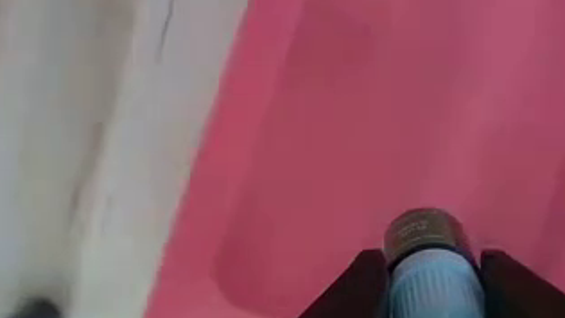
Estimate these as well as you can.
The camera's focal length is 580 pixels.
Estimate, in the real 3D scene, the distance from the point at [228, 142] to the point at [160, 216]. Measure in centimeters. 3.9
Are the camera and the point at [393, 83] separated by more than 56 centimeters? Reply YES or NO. NO.
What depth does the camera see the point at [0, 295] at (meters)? 0.244
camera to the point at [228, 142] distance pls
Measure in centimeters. 23.2
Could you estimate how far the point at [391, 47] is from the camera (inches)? 8.8
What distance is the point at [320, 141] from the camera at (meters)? 0.231
